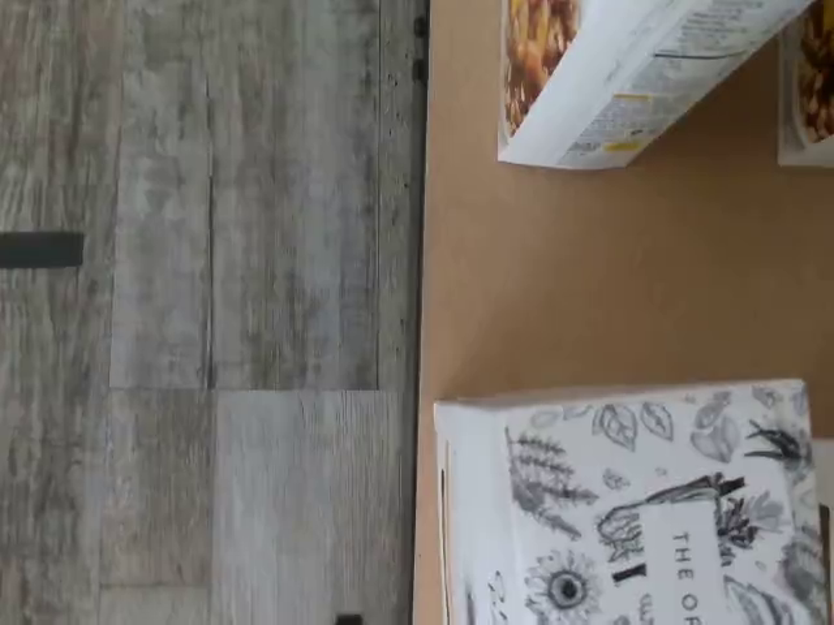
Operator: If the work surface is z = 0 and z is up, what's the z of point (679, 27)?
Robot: roughly 13.8cm
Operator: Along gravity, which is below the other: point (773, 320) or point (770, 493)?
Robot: point (773, 320)
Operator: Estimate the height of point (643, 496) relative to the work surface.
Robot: roughly 18.5cm
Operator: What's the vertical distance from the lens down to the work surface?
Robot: roughly 33.9cm
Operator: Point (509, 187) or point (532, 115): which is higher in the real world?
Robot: point (532, 115)
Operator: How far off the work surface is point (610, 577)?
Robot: roughly 18.5cm
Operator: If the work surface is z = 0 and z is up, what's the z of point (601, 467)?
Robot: roughly 18.4cm
